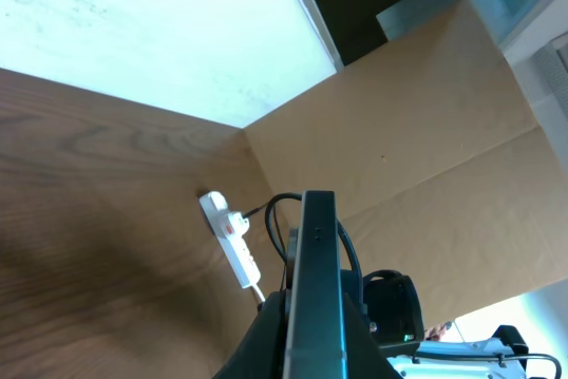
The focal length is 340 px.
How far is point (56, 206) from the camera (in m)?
0.408
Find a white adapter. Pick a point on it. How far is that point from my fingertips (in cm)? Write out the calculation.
Where the fingertips would meet: at (309, 310), depth ≈ 9.5 cm
White adapter: at (230, 225), depth ≈ 67.4 cm
Ahead = object depth − fingertip depth = 67.4 − 9.5 = 57.9 cm
Right of the fingertips ≈ -16.0 cm
Down from the fingertips ≈ 3.7 cm
Total distance = √(ahead² + right² + down²) = √(57.9² + (-16.0)² + 3.7²) = 60.2 cm
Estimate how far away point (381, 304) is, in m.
0.284
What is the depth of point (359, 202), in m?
1.029
